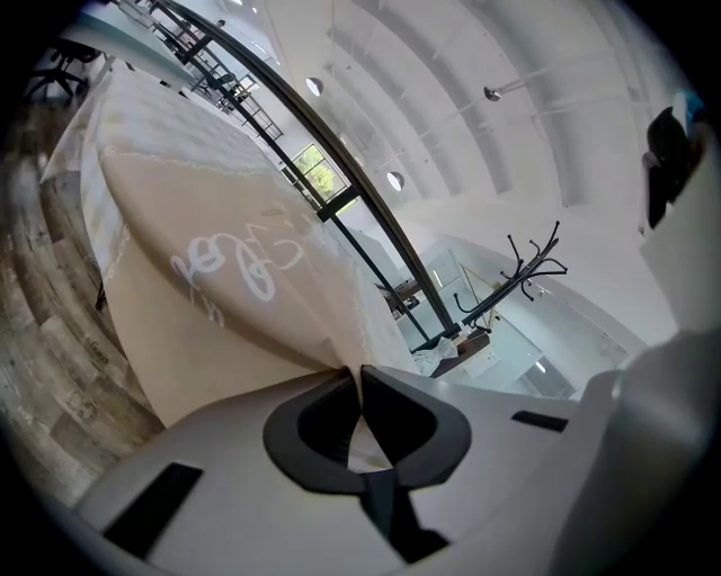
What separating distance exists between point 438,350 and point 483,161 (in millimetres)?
3853

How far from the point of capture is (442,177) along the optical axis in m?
3.675

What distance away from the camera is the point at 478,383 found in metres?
2.560

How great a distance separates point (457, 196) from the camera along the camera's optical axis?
3.765 meters

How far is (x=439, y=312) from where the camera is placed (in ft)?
3.524

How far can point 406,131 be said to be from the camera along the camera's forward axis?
10.693 ft

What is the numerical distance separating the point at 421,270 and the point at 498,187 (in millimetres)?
3541

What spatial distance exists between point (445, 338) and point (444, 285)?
3829mm

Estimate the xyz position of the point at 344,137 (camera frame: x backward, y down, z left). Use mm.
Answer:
(-4582, -4906, 517)

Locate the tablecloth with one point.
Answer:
(214, 270)

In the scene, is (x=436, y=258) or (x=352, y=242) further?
(x=436, y=258)

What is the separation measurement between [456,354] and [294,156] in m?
7.232

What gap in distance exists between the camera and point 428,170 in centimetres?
384.0

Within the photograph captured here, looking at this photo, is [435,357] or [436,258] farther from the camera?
[436,258]

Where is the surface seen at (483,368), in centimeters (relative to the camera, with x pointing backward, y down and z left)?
(-267.9, 160.8, -239.7)

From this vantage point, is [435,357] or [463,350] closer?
[435,357]

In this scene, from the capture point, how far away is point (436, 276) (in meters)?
3.937

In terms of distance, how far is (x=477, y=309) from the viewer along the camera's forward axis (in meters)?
0.707
